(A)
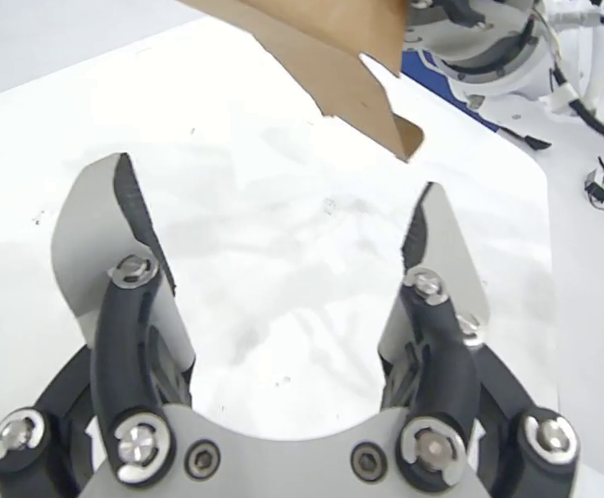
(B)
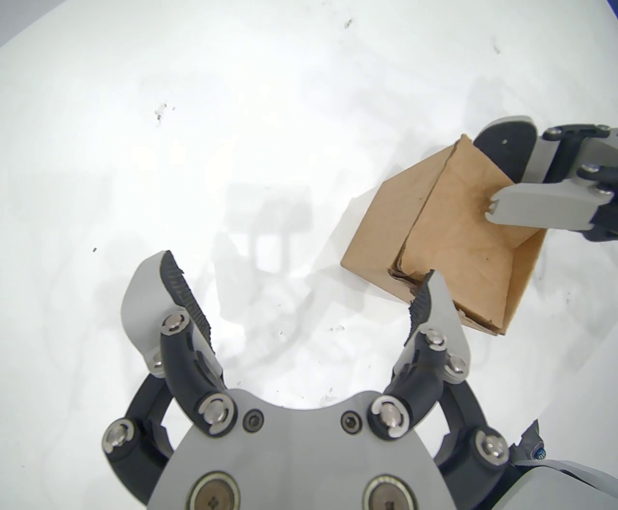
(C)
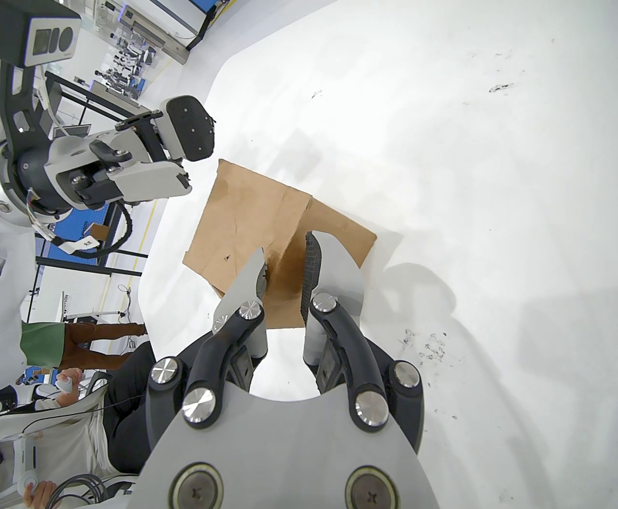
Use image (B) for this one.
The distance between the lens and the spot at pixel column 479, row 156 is 12.1cm.
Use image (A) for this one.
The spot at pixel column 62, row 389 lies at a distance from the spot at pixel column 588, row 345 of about 204.1cm.
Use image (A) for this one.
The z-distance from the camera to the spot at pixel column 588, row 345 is 167.8cm.
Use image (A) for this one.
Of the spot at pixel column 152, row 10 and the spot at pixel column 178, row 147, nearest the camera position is the spot at pixel column 178, row 147.
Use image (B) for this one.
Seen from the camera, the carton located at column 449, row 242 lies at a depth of 12.3cm.
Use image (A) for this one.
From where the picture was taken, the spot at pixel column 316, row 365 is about 31.8cm away.
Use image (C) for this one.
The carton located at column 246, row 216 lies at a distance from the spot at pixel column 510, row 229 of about 14.8cm.
